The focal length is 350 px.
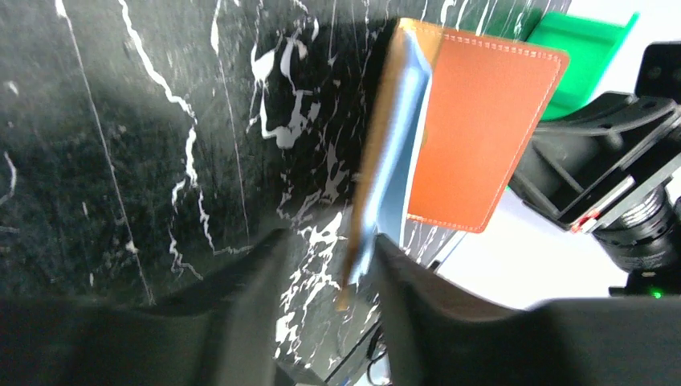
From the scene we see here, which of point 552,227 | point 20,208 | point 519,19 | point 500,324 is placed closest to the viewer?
point 500,324

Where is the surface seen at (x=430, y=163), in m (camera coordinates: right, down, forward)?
(0.047, -0.016, 0.172)

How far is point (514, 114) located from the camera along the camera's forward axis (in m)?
0.155

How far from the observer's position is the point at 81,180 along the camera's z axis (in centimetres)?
8.0

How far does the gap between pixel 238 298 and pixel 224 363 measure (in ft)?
0.047

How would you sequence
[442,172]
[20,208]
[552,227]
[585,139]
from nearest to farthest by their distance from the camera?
1. [20,208]
2. [442,172]
3. [585,139]
4. [552,227]

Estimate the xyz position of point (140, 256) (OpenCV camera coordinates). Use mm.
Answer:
(-58, 18, 103)

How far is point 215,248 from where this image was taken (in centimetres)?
12.9

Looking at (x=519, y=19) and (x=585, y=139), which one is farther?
(x=519, y=19)

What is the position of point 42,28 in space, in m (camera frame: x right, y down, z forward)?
(-0.053, -0.031, 0.062)

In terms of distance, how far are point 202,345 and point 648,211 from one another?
31.2cm

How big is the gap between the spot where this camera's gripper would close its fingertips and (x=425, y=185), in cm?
6.1

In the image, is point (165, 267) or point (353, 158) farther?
point (353, 158)

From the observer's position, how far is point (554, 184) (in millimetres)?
241

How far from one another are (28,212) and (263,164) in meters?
0.069

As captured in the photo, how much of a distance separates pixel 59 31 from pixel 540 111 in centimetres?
16.9

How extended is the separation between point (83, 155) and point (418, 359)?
88 millimetres

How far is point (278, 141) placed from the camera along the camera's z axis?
0.421 feet

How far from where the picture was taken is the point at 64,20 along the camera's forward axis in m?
0.064

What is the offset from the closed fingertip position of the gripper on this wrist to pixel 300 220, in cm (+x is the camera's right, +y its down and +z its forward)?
(-1.4, -0.6, 1.9)

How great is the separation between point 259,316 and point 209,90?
0.066 meters

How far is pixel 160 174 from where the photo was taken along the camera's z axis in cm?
9.6

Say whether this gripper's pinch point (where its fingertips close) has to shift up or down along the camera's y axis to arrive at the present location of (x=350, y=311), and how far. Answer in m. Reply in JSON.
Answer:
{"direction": "down", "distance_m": 0.085}

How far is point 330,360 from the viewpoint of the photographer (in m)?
0.339

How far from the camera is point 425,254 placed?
482mm

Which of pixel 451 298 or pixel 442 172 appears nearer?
pixel 451 298

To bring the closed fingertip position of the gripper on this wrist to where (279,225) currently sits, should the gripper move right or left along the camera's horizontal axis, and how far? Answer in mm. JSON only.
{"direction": "left", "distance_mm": 22}
